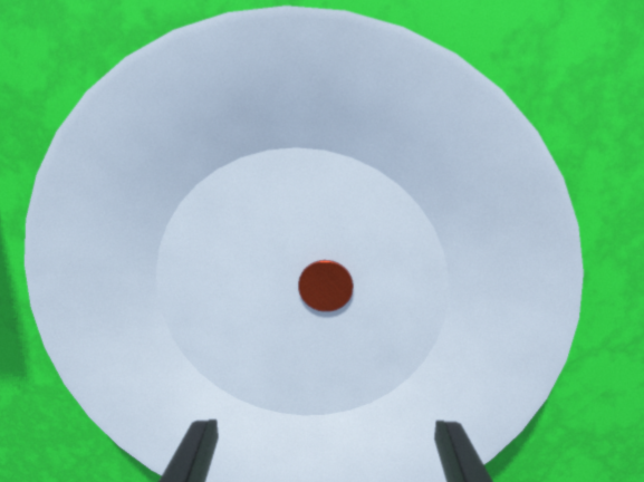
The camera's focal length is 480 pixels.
[INFO] range to the spot at column 40, row 259: 19 centimetres
[INFO] lens-to-spot at column 68, row 173 distance: 18 centimetres
[INFO] depth to the plate at column 274, row 190: 19 centimetres
